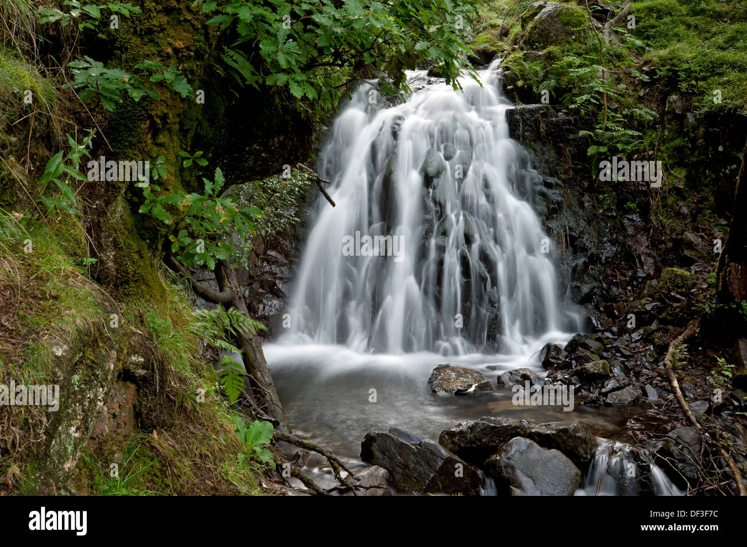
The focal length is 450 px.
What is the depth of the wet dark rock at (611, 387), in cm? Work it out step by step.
Opposite edges: (599, 394), (621, 384)
Physical span ~ 39.3 cm
Span in pixels = sqrt((621 - 599)**2 + (394 - 384)**2) = 24 px
Distance from the camera = focal length * physical span / span in pixels = 450 * 39.3 / 24 = 736.9 cm
